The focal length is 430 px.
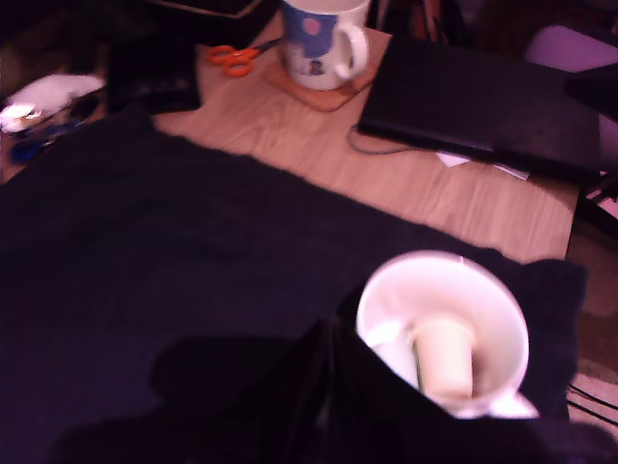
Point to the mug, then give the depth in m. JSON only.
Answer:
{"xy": [386, 280], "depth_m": 0.227}

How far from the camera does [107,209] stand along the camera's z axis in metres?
0.294

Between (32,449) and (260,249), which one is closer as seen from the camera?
(32,449)

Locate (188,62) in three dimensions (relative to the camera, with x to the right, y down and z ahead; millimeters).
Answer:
(-120, -169, 425)

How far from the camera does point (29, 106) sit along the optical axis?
381 mm

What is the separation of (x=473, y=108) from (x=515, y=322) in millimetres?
247

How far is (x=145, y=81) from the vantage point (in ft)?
1.298

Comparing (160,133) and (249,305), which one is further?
(160,133)

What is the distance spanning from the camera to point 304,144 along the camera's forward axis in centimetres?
39.3

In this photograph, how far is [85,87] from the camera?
0.408 metres

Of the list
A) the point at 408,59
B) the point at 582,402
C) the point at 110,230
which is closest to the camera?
the point at 110,230

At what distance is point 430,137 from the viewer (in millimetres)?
384

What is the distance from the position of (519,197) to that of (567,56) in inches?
25.23

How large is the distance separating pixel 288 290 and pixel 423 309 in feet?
0.299

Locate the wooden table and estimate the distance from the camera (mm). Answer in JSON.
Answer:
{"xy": [406, 174], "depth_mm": 378}

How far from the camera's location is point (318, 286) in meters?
0.295

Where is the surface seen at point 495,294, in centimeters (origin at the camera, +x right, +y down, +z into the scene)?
(9.5, 3.0, 22.6)

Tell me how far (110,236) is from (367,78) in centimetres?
28.9

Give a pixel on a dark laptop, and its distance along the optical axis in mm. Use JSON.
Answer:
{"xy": [483, 97], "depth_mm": 407}

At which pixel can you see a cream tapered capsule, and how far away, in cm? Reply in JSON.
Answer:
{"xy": [444, 360], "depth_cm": 23.6}

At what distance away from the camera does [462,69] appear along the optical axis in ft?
1.398
